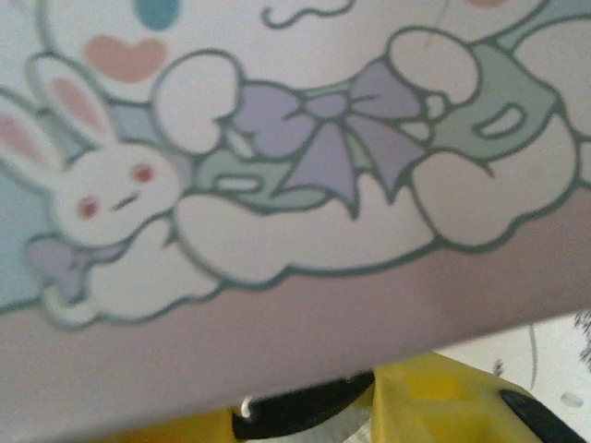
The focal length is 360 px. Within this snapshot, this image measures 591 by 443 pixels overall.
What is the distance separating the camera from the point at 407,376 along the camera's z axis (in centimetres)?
7.1

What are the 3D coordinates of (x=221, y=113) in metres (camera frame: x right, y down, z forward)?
(-0.009, -0.013, 0.042)

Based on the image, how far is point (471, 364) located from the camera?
105 mm

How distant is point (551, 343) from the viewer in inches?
4.17

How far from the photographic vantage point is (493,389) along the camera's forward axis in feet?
0.210

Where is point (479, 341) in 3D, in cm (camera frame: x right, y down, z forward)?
(5.4, 3.6, 10.6)

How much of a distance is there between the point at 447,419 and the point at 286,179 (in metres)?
0.048

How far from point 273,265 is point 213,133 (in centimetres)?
1.7

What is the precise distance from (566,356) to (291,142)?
11.3 cm

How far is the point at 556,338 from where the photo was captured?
0.348ft

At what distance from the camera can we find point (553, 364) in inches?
4.13

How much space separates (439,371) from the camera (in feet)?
0.233

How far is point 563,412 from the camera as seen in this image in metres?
0.103

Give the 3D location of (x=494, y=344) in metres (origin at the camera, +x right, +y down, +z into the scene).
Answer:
(0.058, 0.037, 0.106)

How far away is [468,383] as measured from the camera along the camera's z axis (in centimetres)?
6.6
